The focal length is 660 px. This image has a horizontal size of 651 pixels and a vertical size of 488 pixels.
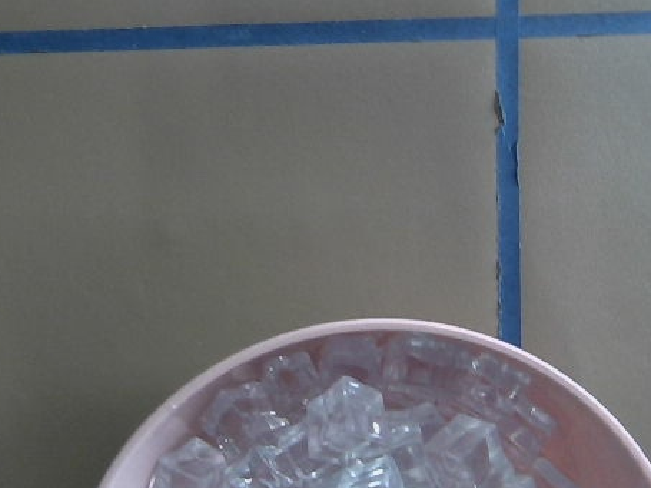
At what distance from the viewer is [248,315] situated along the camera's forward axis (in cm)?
30.7

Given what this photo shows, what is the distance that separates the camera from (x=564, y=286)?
1.003 ft

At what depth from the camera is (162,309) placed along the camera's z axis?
1.009 feet

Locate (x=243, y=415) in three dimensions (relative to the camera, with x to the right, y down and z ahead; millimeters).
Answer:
(-32, 68, 261)

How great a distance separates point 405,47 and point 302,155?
2.65 inches

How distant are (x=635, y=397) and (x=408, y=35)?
0.198 metres

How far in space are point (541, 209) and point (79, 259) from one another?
0.214 metres

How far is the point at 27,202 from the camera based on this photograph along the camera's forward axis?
0.305m

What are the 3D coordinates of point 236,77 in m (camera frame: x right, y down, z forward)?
(-0.040, -0.076, 0.301)

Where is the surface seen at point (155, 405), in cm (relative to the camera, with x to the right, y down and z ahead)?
(-8.0, 7.6, 31.1)

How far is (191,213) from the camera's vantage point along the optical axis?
30.5 cm

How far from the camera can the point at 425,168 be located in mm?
303

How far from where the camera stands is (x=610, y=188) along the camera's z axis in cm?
30.3

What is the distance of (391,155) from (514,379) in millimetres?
118

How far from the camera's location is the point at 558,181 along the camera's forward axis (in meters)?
0.303

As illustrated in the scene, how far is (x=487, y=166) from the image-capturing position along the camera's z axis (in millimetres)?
303

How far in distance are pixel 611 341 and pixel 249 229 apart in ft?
0.575

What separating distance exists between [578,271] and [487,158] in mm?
67
